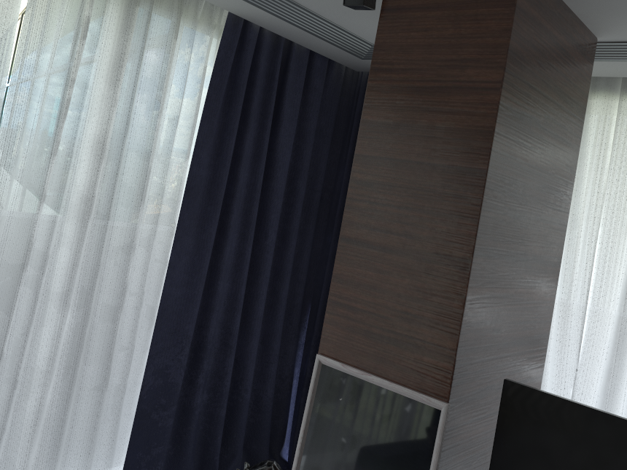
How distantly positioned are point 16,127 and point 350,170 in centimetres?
202

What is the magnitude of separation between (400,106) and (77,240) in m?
1.51

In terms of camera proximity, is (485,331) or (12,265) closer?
(485,331)

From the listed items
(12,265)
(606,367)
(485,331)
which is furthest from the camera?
(606,367)

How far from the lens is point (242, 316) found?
3680 millimetres

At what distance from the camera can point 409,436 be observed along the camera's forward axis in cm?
200

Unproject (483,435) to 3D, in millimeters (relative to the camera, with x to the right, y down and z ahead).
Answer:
(554, 650, 2176)

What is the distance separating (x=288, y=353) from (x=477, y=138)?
239 cm

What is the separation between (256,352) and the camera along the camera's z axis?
372 cm

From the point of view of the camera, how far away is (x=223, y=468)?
3.73m

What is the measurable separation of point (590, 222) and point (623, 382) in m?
0.75

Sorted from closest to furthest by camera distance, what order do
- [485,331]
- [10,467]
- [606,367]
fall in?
[485,331] < [10,467] < [606,367]

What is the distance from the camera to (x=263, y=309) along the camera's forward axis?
145 inches

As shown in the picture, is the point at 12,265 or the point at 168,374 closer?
the point at 12,265

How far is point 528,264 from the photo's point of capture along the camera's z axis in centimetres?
226

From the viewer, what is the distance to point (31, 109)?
253 centimetres

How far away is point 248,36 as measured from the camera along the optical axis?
10.6ft

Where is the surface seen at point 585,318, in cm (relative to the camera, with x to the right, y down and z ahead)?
(131, 40, 314)

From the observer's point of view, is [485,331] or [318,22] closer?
[485,331]

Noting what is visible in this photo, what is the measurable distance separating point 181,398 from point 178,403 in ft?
0.09

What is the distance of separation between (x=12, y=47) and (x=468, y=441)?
7.07ft

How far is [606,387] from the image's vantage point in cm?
303

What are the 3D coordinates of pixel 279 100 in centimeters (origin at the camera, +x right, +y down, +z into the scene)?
(-19, -75, 356)
